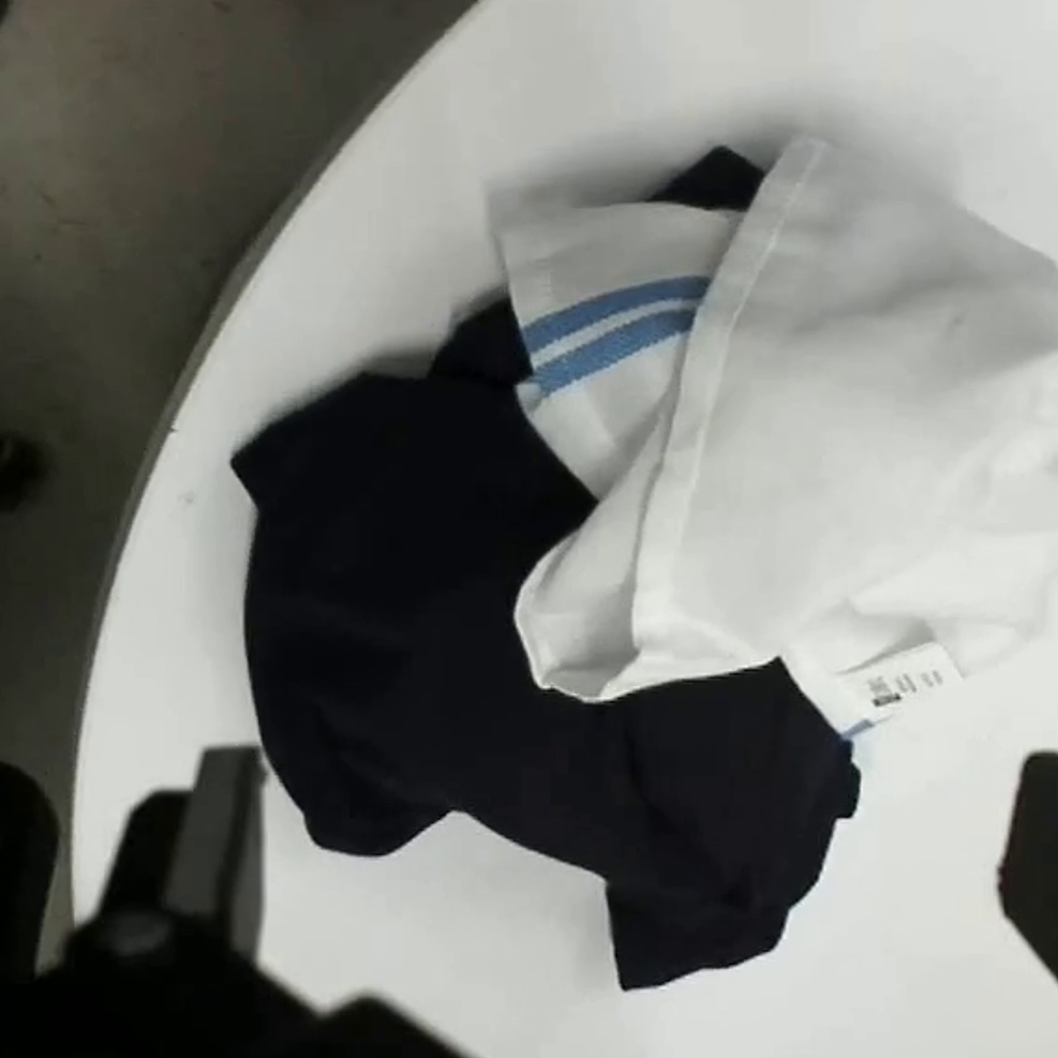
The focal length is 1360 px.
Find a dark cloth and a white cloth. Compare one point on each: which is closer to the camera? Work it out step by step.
Dark cloth: at (681, 787), depth ≈ 50.1 cm
White cloth: at (830, 527), depth ≈ 39.8 cm
Compare the depths: 39.8 < 50.1
Closer: white cloth
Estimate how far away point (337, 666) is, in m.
0.49
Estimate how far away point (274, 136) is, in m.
1.11
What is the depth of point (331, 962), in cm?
59.3
